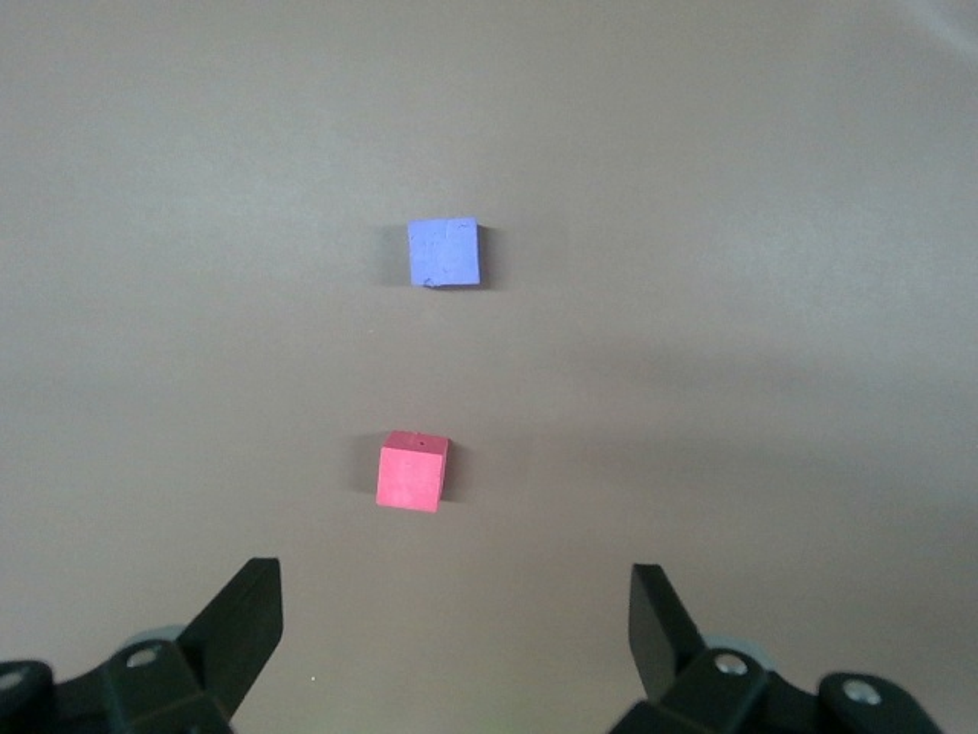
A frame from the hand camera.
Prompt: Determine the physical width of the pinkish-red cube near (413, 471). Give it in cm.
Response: 6.6 cm.

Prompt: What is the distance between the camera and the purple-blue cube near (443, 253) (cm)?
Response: 53.7 cm.

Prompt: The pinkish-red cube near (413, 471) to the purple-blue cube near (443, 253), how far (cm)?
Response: 20.9 cm.

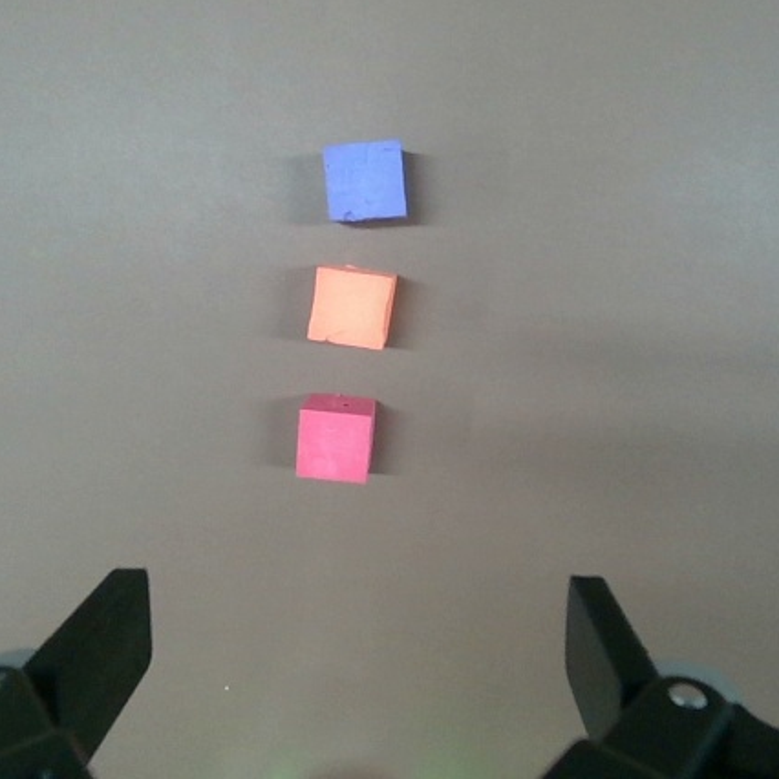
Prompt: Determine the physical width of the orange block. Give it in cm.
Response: 6.3 cm.

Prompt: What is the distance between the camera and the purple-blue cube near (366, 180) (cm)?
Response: 56.0 cm.

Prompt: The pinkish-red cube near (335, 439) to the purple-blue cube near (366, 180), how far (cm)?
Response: 21.4 cm.

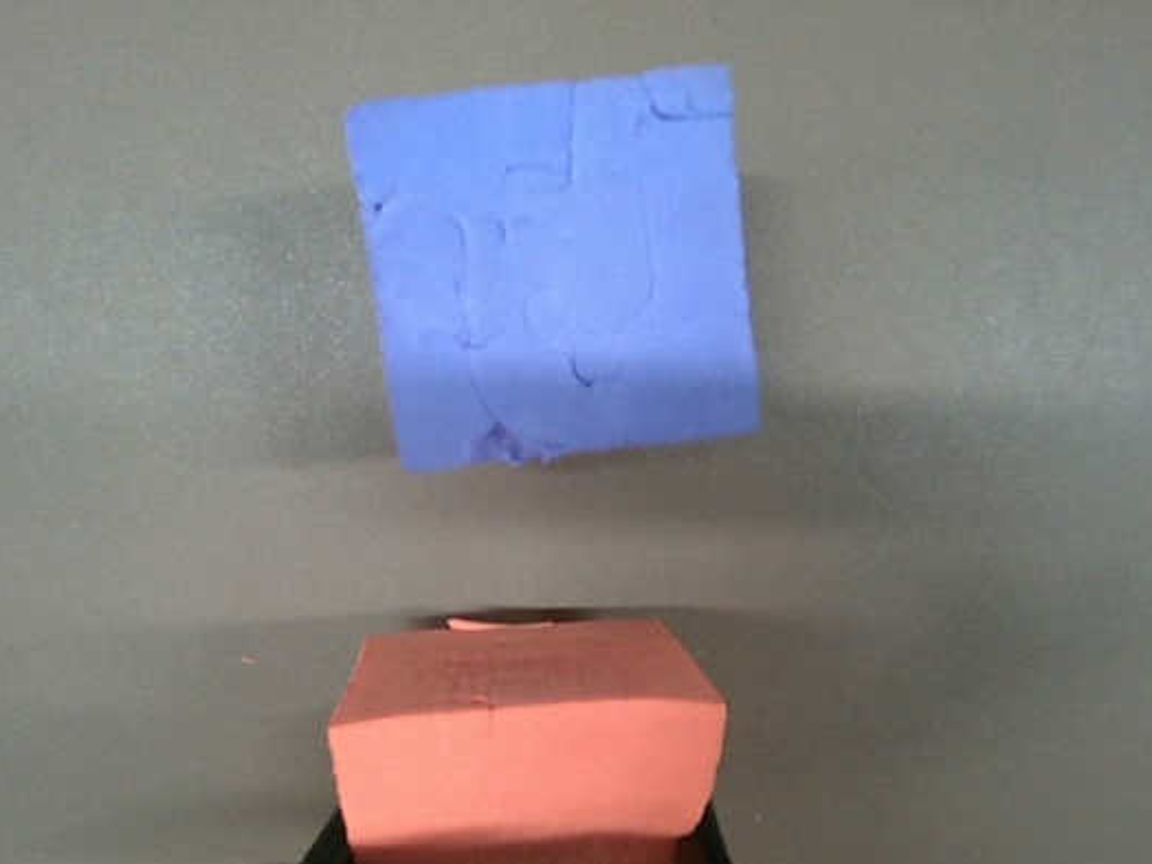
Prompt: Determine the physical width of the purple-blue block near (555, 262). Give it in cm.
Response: 6.0 cm.

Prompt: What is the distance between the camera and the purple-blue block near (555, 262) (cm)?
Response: 13.8 cm.

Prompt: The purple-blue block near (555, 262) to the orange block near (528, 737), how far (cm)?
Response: 7.5 cm.

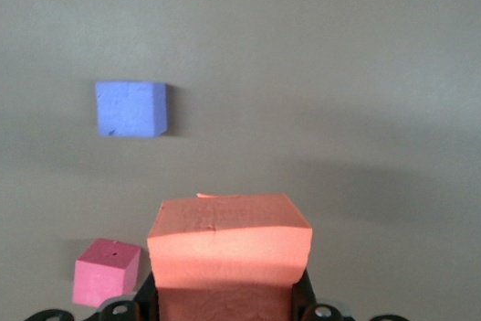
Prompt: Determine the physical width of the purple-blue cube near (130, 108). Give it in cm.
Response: 8.1 cm.

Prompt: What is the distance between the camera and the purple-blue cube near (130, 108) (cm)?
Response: 37.9 cm.

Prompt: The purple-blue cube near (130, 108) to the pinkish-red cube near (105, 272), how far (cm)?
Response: 20.0 cm.

